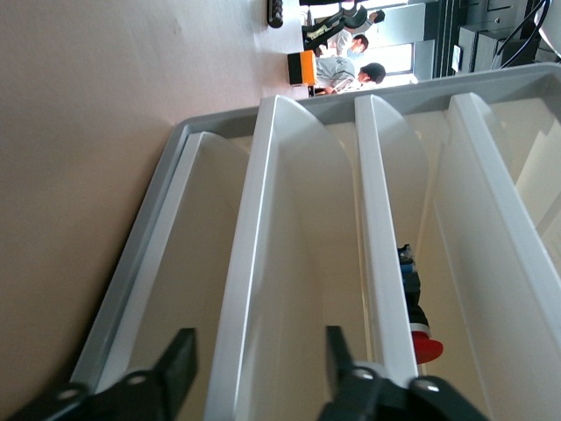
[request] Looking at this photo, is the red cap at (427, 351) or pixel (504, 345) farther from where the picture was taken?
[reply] The red cap at (427, 351)
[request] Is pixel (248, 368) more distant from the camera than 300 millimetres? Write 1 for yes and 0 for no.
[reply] 0
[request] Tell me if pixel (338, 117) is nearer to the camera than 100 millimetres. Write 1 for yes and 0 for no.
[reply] 0
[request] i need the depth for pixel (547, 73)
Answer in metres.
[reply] 0.233 metres
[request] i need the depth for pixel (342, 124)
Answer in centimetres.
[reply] 26.0 centimetres
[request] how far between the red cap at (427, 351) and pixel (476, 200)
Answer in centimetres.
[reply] 9.7 centimetres
